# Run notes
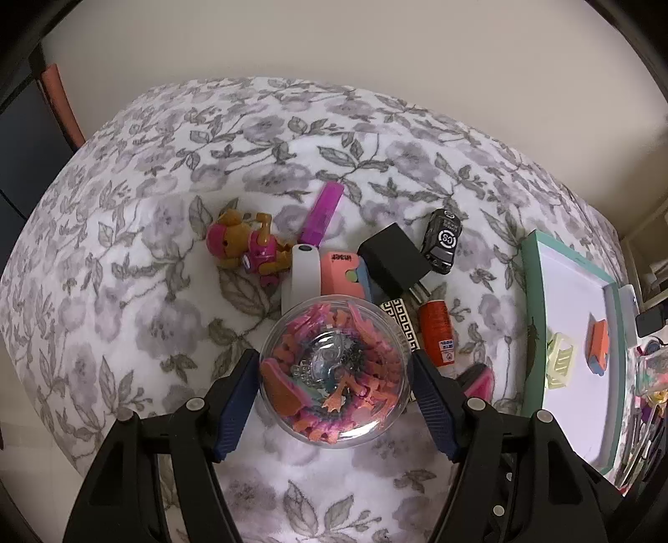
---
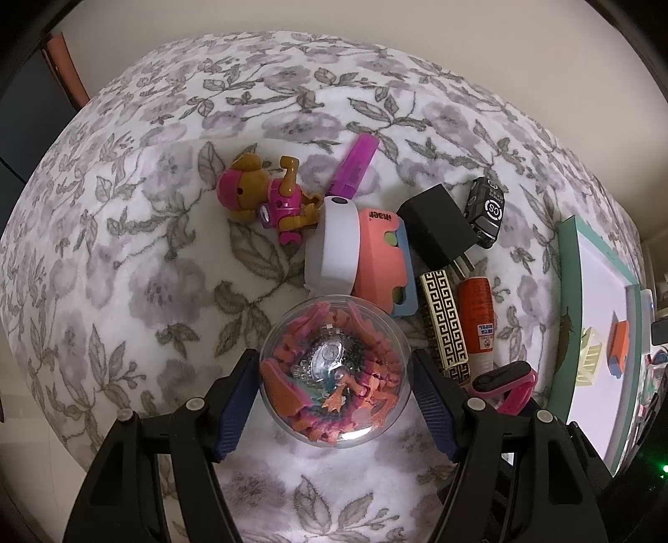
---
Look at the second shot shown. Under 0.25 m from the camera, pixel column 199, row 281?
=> Yes
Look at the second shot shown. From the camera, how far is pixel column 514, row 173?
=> It's about 0.212 m away.
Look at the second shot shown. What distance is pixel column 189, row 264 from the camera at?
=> 0.164 m from the camera.
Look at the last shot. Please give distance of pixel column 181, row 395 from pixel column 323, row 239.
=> The distance is about 0.138 m.
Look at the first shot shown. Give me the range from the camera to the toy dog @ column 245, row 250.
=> Estimated at 0.192 m.
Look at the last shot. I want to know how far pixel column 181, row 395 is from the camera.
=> It's about 0.140 m away.
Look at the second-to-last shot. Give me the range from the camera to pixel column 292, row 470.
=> The depth is 0.151 m.
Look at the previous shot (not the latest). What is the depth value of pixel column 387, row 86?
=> 0.348 m, roughly.
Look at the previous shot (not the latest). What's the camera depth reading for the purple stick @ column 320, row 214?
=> About 0.227 m.
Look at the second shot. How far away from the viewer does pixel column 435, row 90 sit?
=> The depth is 0.244 m.
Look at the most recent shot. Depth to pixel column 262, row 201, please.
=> Depth: 0.155 m.
